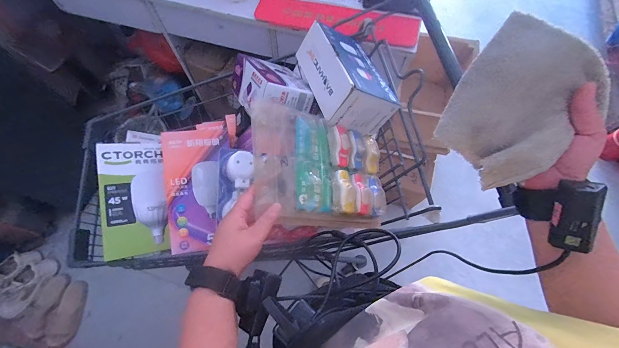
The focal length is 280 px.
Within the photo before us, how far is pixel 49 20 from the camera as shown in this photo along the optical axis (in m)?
1.280

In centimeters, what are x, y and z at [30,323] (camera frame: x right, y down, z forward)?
(-113.9, 61.1, 114.8)

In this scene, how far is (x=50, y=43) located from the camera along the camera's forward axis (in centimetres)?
128.7

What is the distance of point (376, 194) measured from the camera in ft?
1.734

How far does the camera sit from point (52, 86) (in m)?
1.288

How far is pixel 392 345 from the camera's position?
22.4 cm

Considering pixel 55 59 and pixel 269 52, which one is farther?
pixel 55 59

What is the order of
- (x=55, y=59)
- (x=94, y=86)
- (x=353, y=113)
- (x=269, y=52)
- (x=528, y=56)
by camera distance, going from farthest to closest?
(x=94, y=86) > (x=55, y=59) > (x=269, y=52) > (x=353, y=113) > (x=528, y=56)

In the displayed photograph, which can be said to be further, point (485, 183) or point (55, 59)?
point (55, 59)

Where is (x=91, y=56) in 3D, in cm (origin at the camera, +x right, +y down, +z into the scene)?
(-113.8, -61.2, 146.6)

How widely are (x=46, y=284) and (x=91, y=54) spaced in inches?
44.60

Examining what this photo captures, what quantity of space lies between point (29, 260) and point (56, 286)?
0.552ft

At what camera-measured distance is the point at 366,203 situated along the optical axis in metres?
0.496

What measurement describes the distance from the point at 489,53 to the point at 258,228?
1.067 feet

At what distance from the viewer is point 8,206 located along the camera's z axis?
1.194 meters

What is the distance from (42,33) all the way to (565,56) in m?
1.816

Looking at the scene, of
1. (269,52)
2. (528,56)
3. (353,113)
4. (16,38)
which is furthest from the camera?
(16,38)

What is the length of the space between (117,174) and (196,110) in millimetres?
1186

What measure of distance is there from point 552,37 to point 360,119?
29.0cm

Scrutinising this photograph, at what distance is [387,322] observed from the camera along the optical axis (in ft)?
0.955

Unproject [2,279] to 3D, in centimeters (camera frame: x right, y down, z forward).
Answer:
(-128.3, 44.0, 117.3)

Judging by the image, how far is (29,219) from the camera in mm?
1246

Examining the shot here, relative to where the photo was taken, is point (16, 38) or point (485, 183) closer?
point (485, 183)
